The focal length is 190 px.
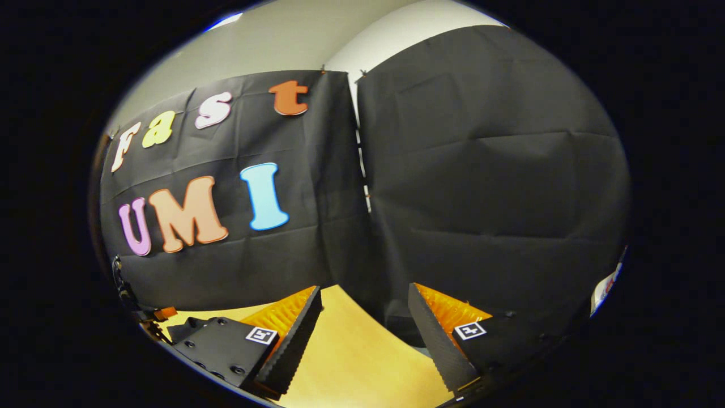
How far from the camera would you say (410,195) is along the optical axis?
0.780 metres

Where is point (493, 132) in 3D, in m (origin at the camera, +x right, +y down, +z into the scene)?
(0.450, -0.333, 0.431)

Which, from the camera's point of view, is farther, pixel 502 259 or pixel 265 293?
pixel 265 293

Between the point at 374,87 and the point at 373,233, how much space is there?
0.992m

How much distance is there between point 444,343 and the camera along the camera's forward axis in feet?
0.204

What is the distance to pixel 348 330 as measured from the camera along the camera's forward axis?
0.441 meters

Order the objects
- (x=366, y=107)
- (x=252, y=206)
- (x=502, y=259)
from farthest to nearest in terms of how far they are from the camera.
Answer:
(x=366, y=107) → (x=252, y=206) → (x=502, y=259)

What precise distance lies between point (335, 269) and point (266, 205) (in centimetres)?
45.6

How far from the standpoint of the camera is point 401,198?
824mm

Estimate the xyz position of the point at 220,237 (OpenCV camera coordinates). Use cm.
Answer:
(-55.6, 7.2, 60.9)

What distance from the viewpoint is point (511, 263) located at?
444mm

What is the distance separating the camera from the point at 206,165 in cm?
55.8

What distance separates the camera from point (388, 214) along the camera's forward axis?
907mm

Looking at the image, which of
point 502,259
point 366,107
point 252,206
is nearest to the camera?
point 502,259

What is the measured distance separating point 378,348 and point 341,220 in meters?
0.651

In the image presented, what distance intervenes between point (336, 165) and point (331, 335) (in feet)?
2.632

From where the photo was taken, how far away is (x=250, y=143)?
654 millimetres

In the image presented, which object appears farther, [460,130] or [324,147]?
[324,147]

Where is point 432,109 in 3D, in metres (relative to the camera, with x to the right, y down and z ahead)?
(0.313, -0.531, 0.602)

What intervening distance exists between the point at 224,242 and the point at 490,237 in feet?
3.255

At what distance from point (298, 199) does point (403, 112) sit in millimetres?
674

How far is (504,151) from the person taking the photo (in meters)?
0.419

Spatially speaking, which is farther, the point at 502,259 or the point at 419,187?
the point at 419,187
